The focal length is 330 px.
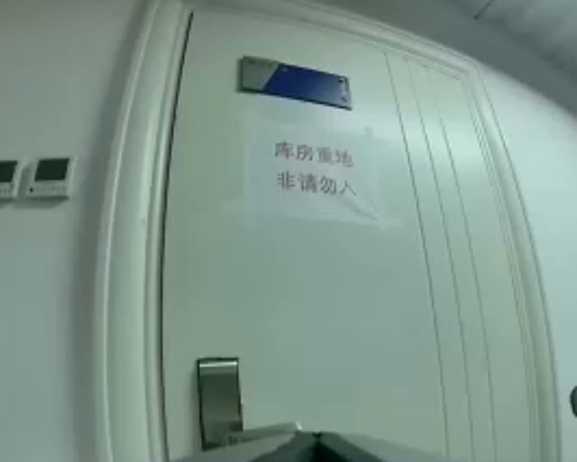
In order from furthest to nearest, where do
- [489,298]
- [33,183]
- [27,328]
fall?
1. [489,298]
2. [33,183]
3. [27,328]

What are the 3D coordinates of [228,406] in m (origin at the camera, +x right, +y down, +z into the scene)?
(-0.103, 0.285, 0.485)

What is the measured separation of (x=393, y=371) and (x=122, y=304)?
0.514 meters

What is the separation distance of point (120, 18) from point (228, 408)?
94.3cm

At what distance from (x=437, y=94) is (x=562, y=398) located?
3.205 feet

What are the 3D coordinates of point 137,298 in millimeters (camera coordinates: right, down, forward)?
(-255, 108, 523)

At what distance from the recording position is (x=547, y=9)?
1191 millimetres

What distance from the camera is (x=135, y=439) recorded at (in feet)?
1.422

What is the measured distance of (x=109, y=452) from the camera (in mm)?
406

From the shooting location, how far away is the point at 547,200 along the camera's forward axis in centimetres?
92.8

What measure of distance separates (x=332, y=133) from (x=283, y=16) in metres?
0.430

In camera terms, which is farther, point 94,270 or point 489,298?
point 489,298

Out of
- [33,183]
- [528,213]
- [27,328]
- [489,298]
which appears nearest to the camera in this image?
[27,328]

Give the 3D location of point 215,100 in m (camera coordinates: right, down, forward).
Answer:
(-0.162, -0.290, 0.714)

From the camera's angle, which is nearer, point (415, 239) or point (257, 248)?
point (257, 248)

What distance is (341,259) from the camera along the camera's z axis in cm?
64.6

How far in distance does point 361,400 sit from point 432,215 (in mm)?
465

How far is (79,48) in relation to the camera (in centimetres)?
68.8

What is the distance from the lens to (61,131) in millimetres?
603

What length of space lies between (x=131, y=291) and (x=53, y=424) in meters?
0.256

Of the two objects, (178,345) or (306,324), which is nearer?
(178,345)

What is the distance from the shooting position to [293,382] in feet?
1.750

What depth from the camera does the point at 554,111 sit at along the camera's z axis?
3.979 feet
